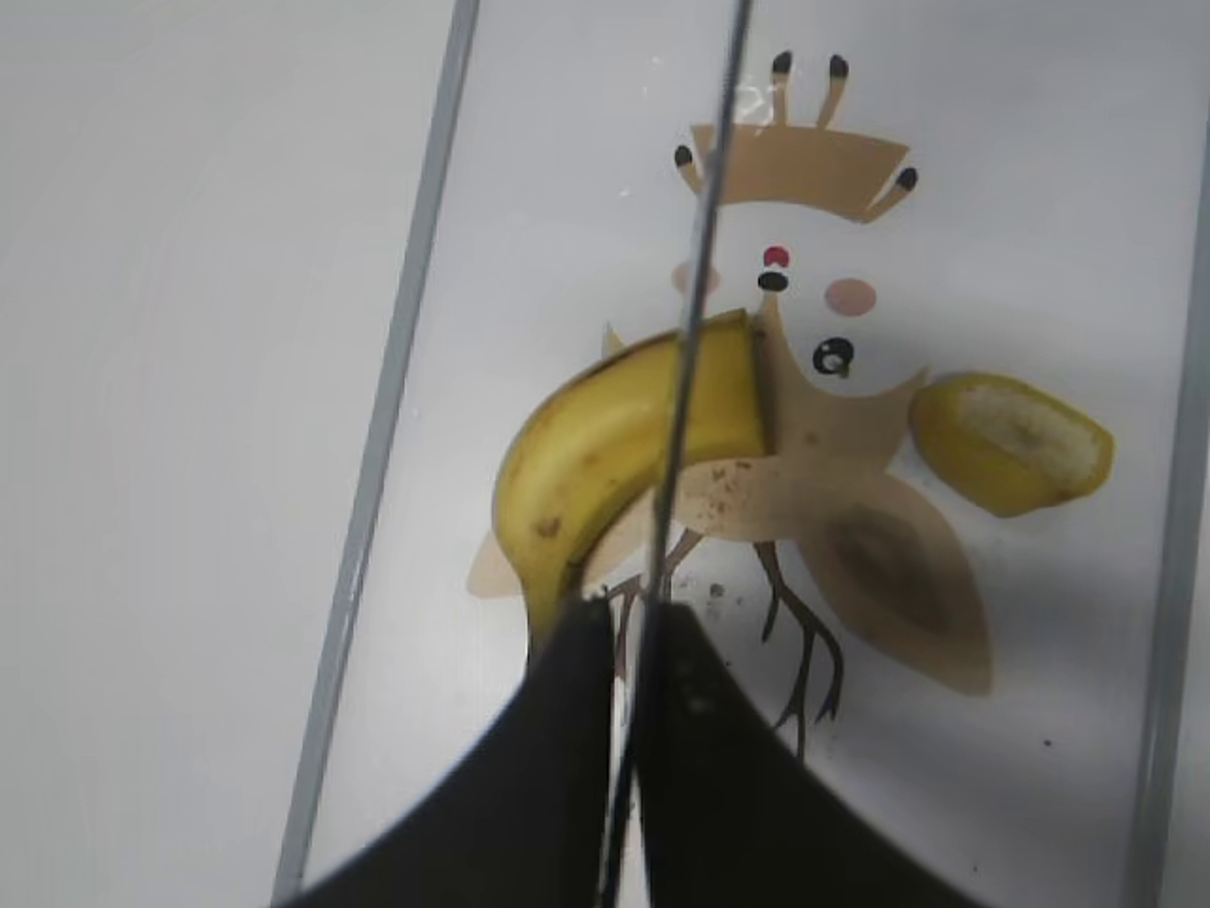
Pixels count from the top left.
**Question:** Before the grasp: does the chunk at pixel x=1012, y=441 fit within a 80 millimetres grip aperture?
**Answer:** yes

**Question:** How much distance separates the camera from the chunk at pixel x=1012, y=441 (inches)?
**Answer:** Approximately 9 inches.

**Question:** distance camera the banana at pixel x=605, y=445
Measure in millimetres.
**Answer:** Somewhere near 234 millimetres.

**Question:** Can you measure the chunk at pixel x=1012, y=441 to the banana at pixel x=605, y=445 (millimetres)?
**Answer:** I'd say 98 millimetres.

